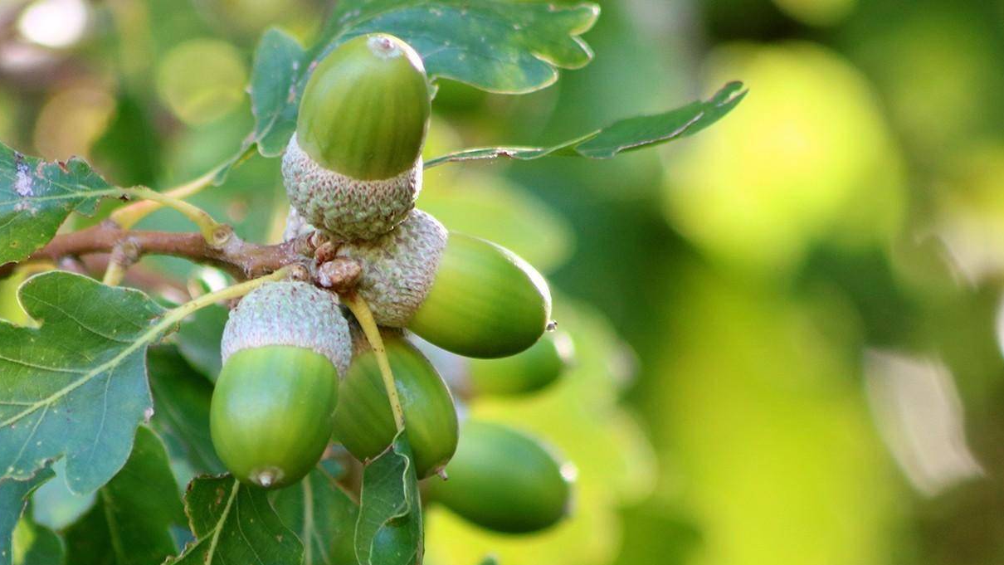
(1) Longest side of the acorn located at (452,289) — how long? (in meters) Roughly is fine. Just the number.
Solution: 0.03
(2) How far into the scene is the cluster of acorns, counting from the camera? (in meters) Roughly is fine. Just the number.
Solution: 0.27
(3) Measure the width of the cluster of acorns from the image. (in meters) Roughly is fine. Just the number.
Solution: 0.04
